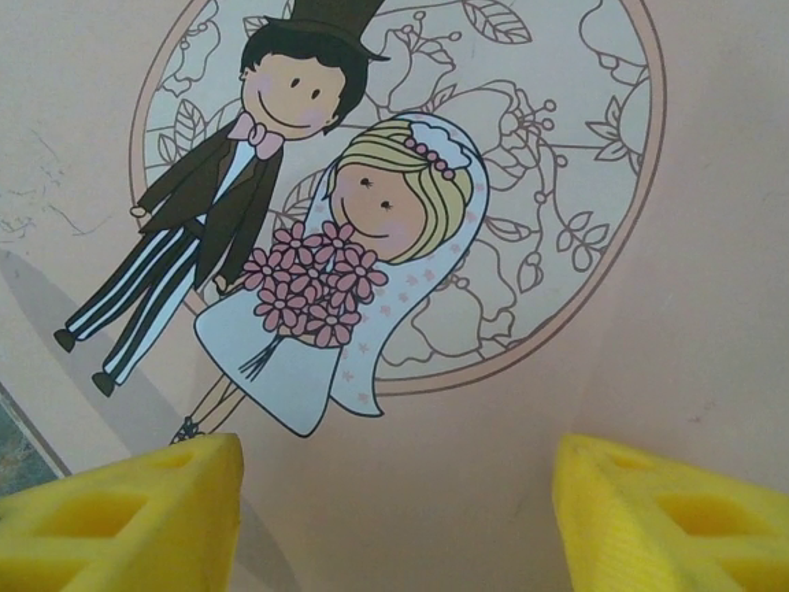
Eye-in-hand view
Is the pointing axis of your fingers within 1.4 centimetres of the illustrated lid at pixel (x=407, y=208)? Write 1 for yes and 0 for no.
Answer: 0
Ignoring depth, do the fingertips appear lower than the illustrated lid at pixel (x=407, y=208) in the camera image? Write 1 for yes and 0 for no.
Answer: 1
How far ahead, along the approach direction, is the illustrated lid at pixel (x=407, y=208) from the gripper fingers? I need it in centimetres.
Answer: 3.5 centimetres
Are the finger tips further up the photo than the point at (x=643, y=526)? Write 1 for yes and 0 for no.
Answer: 1
